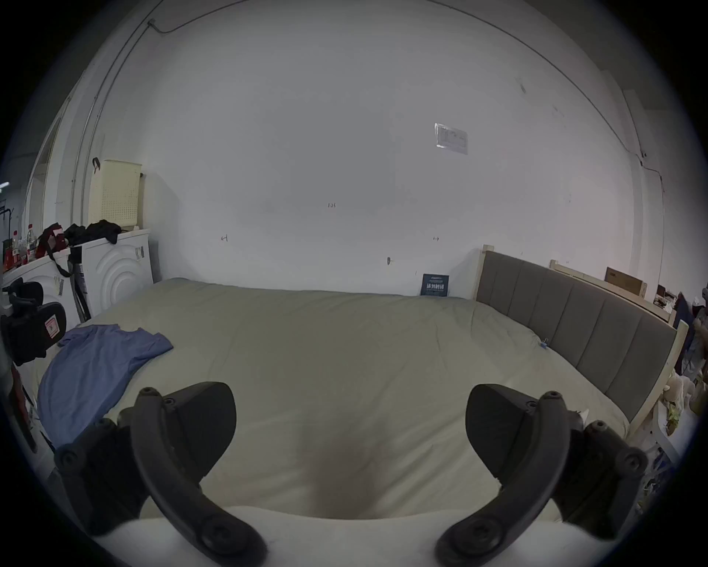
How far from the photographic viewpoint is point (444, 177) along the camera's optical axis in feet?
3.408

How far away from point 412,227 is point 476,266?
19.99 inches

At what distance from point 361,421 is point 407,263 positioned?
3.096 feet

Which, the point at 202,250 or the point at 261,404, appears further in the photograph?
the point at 202,250

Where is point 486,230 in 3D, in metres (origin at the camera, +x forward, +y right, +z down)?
(1.135, 0.840, -0.337)

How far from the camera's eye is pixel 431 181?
1045 millimetres

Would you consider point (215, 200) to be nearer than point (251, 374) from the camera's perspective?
No

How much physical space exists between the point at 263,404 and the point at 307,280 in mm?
843

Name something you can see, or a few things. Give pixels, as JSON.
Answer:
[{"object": "blue short-sleeved cotton shirt", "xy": [96, 368]}]

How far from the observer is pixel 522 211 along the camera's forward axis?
110.1cm

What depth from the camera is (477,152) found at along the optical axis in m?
0.993

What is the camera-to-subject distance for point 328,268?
3.779 ft

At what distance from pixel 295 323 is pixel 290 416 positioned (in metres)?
0.406

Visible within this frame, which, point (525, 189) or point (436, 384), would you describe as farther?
point (525, 189)

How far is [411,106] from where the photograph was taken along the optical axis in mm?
907

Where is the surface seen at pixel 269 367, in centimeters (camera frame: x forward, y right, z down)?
(48.6, -21.9, 21.4)

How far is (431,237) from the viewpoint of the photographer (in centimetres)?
113.5

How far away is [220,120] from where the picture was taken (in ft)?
2.799
